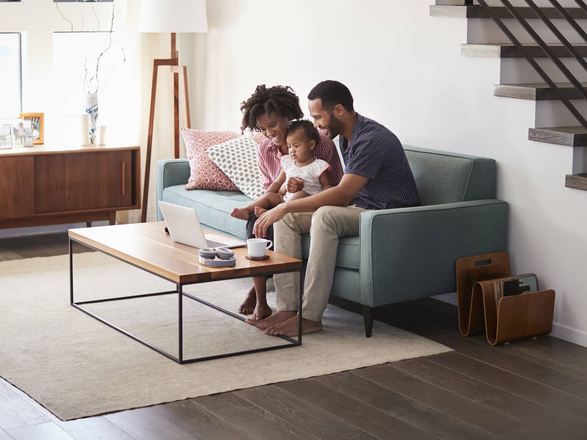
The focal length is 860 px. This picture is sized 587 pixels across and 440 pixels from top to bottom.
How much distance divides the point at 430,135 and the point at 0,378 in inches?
92.3

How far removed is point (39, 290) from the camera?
431 centimetres

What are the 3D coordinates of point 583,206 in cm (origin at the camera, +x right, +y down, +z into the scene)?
(120, -5, 352)

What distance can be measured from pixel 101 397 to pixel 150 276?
1752mm

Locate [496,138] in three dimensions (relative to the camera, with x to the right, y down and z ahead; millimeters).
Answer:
(934, -375, 3923)

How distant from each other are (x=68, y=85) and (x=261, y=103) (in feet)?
7.92

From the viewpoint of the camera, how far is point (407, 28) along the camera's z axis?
436 cm

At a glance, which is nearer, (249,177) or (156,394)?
(156,394)

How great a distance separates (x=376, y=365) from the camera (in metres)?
3.26

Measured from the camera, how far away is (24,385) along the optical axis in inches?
118

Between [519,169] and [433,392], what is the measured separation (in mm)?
1286

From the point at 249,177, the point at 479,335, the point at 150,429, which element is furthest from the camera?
the point at 249,177

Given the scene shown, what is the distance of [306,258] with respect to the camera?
3.86m

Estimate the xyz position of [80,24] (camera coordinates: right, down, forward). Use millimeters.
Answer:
(-1441, -1322, 5803)

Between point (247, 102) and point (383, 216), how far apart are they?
3.18ft

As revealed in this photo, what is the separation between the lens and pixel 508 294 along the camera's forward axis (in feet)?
11.8

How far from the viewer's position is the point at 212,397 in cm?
292

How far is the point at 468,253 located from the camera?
12.4 ft

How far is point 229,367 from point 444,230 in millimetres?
1121

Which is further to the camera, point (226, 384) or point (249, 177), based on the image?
point (249, 177)

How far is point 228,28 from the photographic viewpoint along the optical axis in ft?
19.0

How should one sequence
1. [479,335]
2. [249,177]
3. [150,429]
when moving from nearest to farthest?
[150,429], [479,335], [249,177]

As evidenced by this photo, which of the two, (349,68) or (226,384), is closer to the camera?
(226,384)
